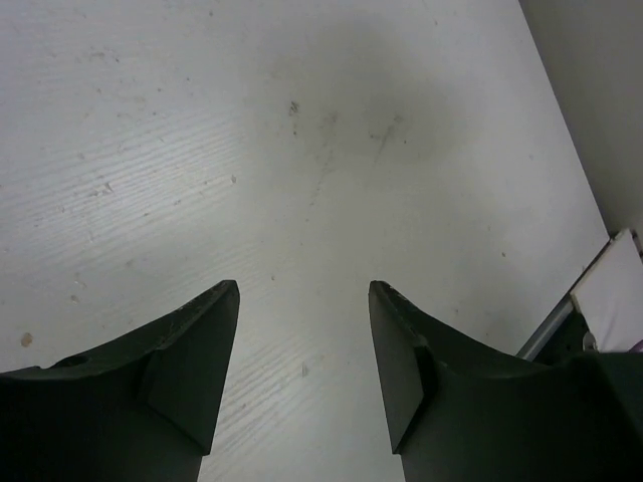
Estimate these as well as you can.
Query: Camera-to-spot at pixel x=627, y=186 range? In millimeters, please.
Result: I'd say 499mm.
Query: Taking depth into account, what's the distance between the spot at pixel x=140, y=148 and the spot at pixel x=120, y=386? In millimeters, please.
Result: approx 173mm
Query: Can you tell if the spot at pixel x=609, y=104 is more than 1000mm away from the camera? (yes/no)
Result: No.
Query: Does the spot at pixel x=211, y=307 lie farther from the camera than the spot at pixel x=140, y=148? (yes/no)
Result: No.
Query: depth check: the spot at pixel x=255, y=233 vs the spot at pixel x=592, y=434, which is farther
Result: The farther one is the spot at pixel x=255, y=233.
